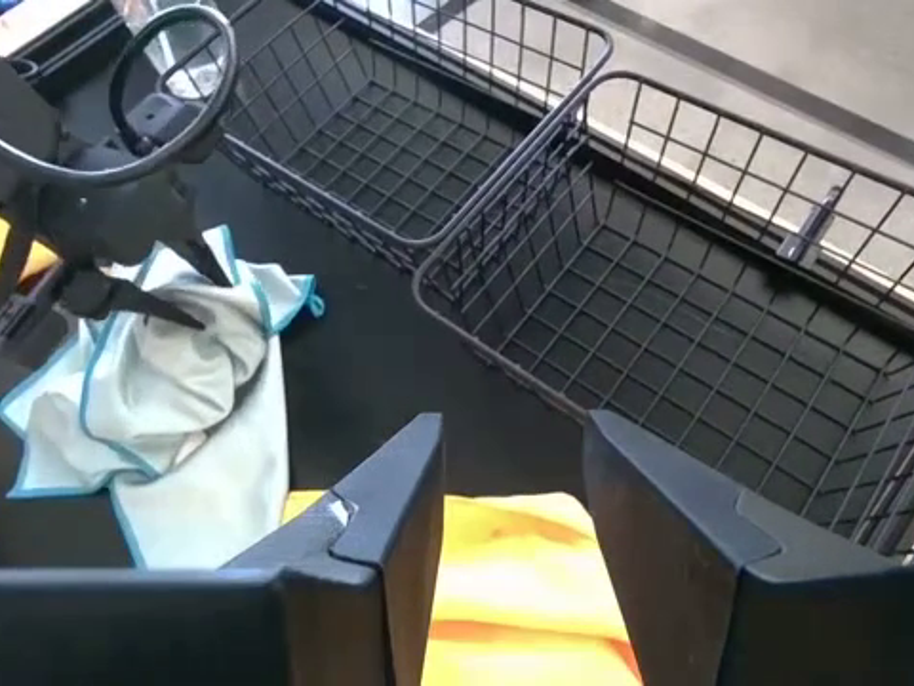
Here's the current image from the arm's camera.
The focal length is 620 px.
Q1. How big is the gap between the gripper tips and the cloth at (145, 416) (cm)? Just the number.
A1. 36.7

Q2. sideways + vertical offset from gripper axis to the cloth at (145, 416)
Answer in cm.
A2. left 22.1 / down 13.2

